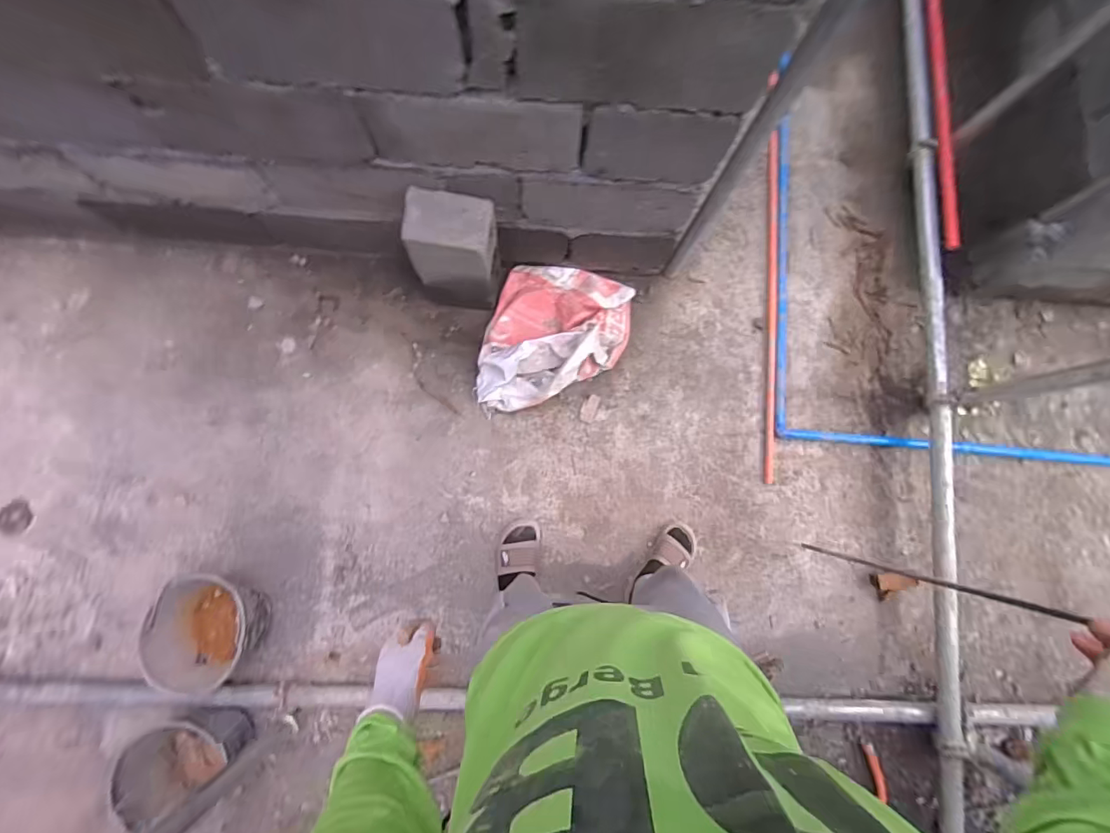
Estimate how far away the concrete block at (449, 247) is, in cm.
125.6
